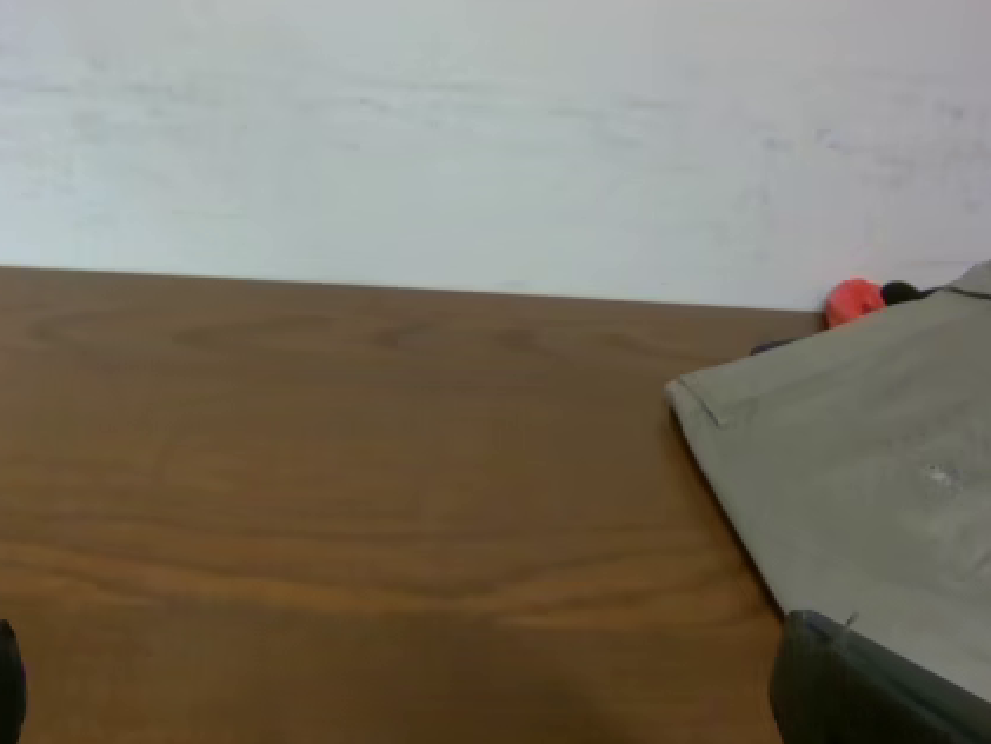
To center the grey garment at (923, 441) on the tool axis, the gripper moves 27.2 centimeters right and 11.0 centimeters down.
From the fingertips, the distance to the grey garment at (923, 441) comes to 40.3 centimeters.
